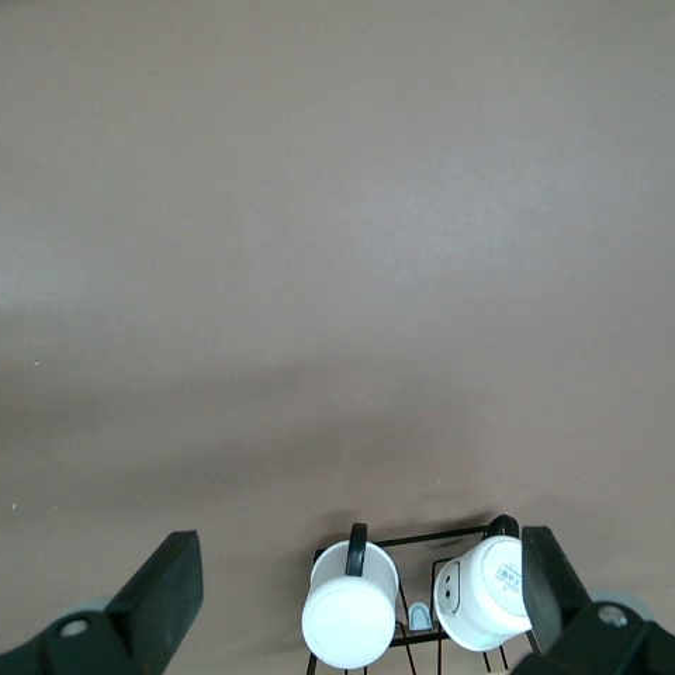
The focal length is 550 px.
Seen from the gripper's frame, the fingertips reach the cup at (349, 605) by moving 3.1 cm to the left, 22.0 cm down and 30.8 cm forward.
